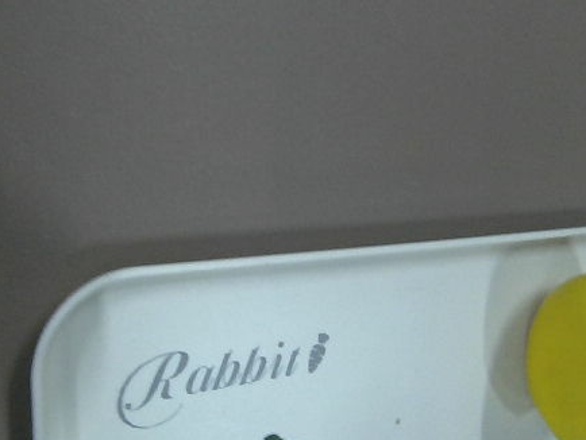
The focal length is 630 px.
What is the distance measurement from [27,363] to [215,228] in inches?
3.10

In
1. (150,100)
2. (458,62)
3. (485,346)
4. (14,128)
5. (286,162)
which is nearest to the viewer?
(14,128)

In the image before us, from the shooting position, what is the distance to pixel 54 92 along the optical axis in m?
0.195

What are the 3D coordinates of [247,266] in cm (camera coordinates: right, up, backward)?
(-1.6, -1.7, -22.2)

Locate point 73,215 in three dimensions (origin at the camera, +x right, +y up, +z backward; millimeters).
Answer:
(-72, 2, -202)

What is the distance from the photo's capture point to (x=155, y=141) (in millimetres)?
213

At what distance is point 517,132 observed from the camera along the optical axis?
0.301m

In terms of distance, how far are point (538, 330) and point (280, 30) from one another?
0.187m

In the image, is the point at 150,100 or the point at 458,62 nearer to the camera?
the point at 150,100

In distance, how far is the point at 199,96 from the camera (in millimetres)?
220

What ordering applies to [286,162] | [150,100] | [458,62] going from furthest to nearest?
[458,62] > [286,162] > [150,100]

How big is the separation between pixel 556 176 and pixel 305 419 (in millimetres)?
173

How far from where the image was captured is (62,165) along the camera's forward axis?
198 mm

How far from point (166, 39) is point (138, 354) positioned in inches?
4.26

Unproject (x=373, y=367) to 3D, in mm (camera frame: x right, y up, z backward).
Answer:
(35, -64, -271)

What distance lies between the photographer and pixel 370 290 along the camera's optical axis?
26.6 cm

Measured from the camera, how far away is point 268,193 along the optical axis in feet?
0.780

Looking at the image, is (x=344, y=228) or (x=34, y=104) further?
(x=344, y=228)

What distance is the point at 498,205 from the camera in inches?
11.84

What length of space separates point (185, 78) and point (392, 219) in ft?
0.349

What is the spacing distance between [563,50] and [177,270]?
0.219 meters

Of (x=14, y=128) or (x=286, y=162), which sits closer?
(x=14, y=128)

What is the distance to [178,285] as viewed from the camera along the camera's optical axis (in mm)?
221
